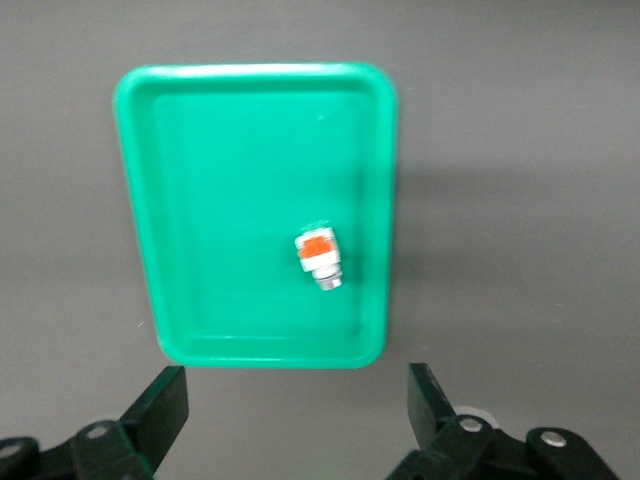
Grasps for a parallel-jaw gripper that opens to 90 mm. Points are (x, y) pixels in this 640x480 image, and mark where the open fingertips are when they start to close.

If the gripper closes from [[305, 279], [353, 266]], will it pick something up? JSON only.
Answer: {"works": true}

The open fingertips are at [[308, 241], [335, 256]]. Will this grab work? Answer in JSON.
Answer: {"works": false, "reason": "too_narrow"}

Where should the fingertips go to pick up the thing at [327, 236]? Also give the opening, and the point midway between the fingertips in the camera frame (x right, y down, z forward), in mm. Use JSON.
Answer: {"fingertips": [[297, 262], [347, 249]], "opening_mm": 58, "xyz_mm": [-1, 13, 433]}

